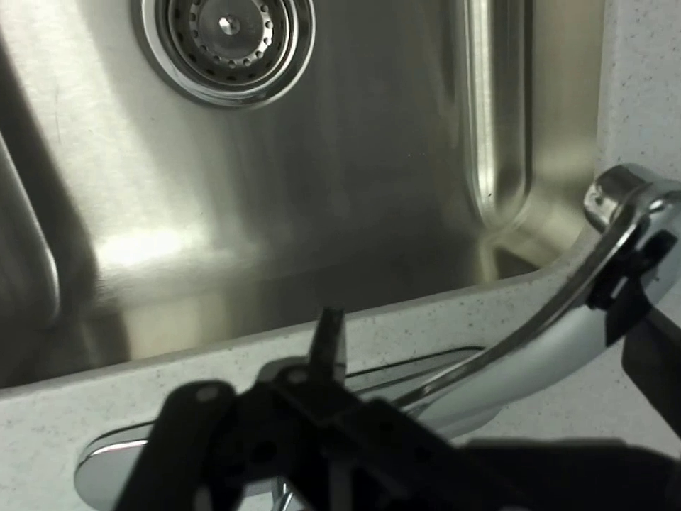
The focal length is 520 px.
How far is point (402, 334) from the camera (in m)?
0.309
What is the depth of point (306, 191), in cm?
42.8
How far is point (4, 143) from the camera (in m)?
0.353
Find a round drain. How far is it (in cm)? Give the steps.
Position in the image: (229, 45)
Opposite edges: (149, 53), (310, 53)
Span in the image = 310 - 149 = 161 px
True span ≈ 11.5 cm
Depth = focal length * true span / span in the image = 520 * 11.5 / 161 = 37.1 cm
